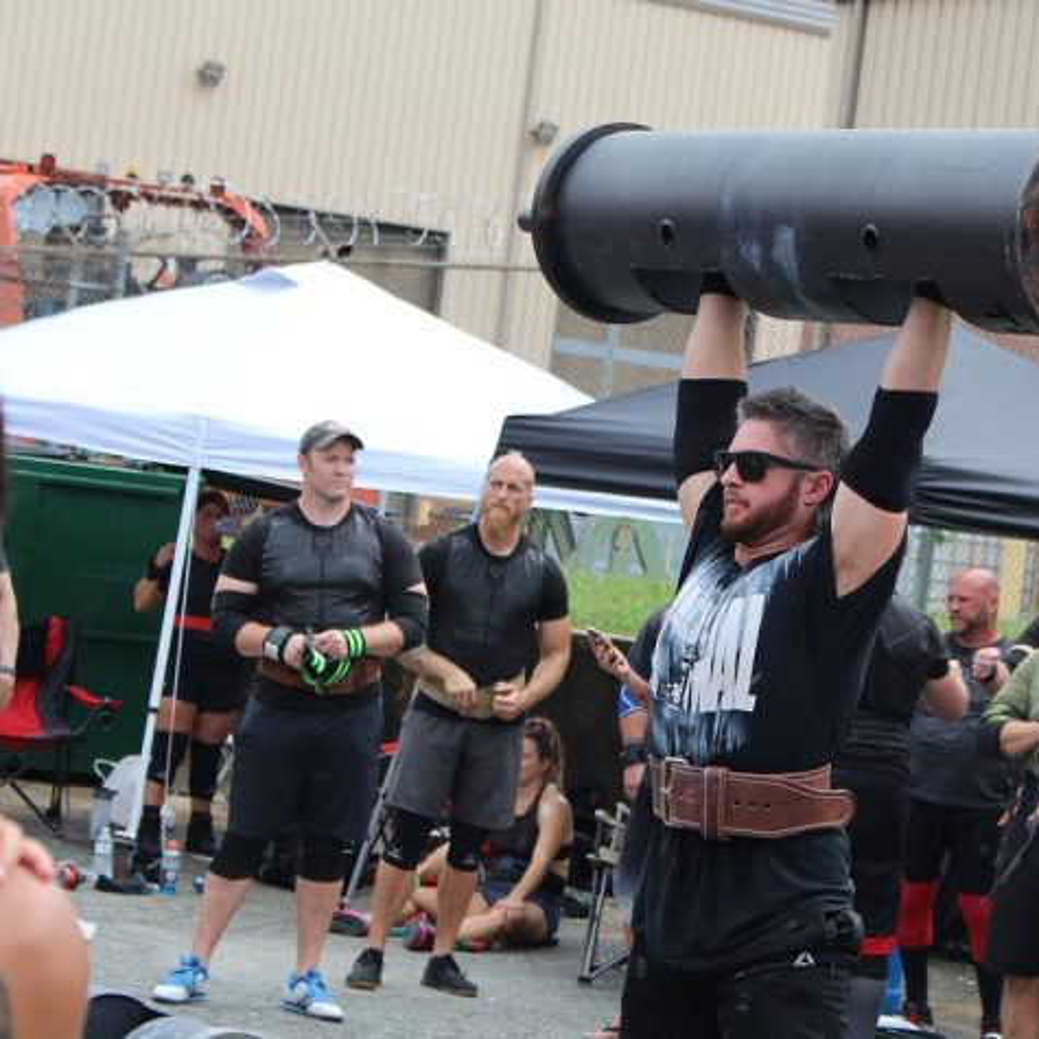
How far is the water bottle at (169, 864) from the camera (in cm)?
1076.6
